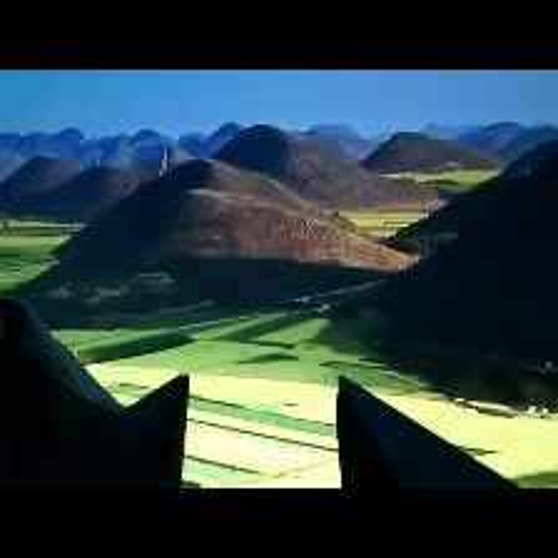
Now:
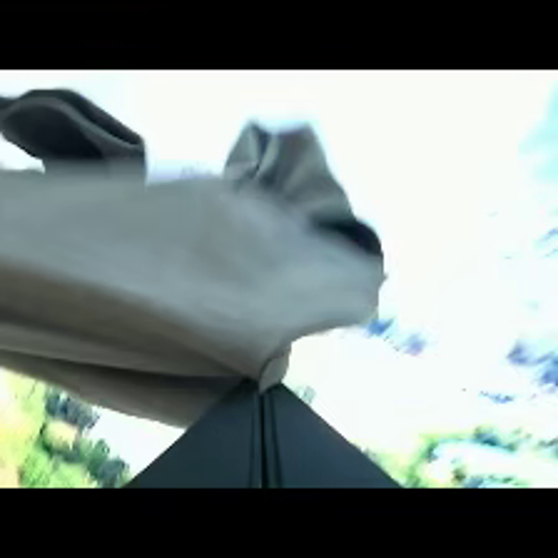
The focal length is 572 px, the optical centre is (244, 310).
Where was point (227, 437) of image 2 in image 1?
on the gripper
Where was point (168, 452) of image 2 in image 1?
on the gripper
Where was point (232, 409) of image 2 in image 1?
on the gripper
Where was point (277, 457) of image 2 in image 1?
on the gripper
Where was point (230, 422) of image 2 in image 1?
on the gripper
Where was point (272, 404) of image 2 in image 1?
on the gripper
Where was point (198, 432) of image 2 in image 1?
on the gripper
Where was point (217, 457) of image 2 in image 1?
on the gripper
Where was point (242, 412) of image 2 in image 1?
on the gripper
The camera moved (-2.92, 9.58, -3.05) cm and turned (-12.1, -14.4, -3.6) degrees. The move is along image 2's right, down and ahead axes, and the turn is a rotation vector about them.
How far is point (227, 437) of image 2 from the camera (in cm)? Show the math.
Same point in image 1: it moves with the camera, so can't triangulate
Estimated depth ≈ 12.2 cm
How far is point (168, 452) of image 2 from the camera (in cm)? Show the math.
Same point in image 1: it moves with the camera, so can't triangulate
Estimated depth ≈ 11.5 cm
